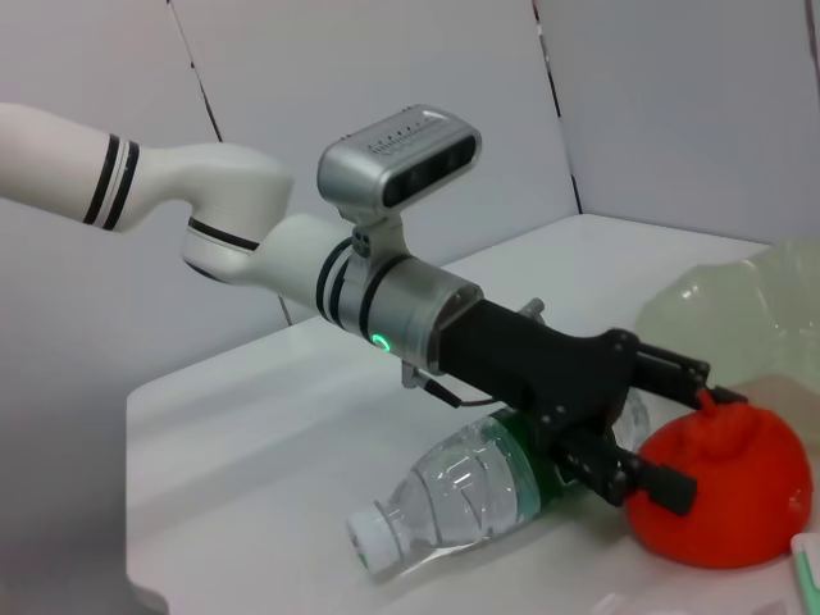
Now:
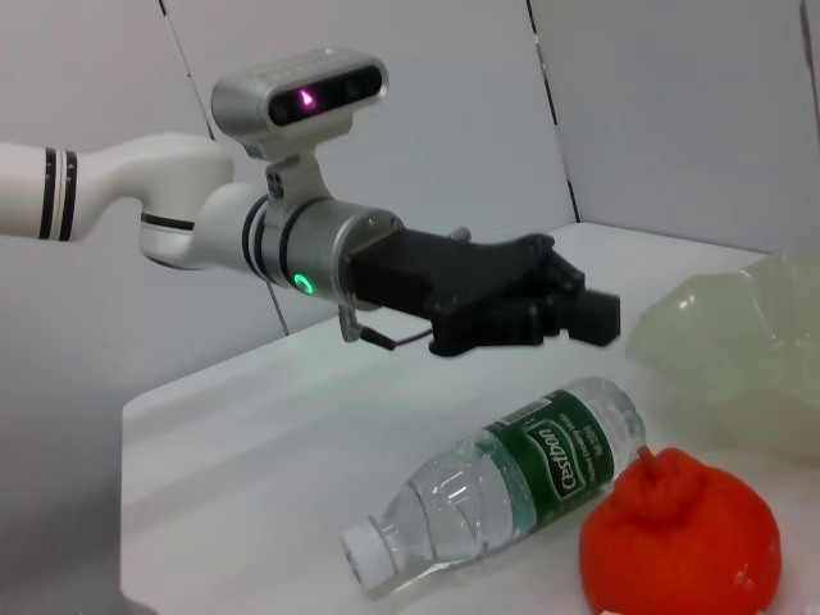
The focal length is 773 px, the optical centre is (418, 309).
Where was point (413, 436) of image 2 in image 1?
[417, 424]
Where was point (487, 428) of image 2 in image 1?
[492, 415]
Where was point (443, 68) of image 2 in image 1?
[447, 59]
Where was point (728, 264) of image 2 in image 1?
[731, 255]
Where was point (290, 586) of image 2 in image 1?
[296, 571]
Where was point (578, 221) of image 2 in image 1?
[580, 212]
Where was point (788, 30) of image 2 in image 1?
[792, 20]
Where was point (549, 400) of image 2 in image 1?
hidden
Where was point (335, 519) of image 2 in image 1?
[340, 506]
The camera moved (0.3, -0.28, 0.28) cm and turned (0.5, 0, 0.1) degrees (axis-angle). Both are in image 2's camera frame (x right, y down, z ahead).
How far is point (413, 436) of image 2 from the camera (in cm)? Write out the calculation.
Match in image 1: (417, 424)
Lens distortion: small
Corrected for the turn = (417, 424) rotated by (-0.5, 0, -0.1) degrees = (417, 431)
Parallax in y = 431 - 436 = -5 px, too small to triangulate
Depth ≈ 57.9 cm
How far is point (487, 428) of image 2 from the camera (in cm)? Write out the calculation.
Match in image 1: (492, 415)
Lens distortion: small
Corrected for the turn = (492, 415) rotated by (-0.5, 0, -0.1) degrees = (492, 422)
Parallax in y = 422 - 428 = -6 px, too small to triangulate
Depth ≈ 43.6 cm
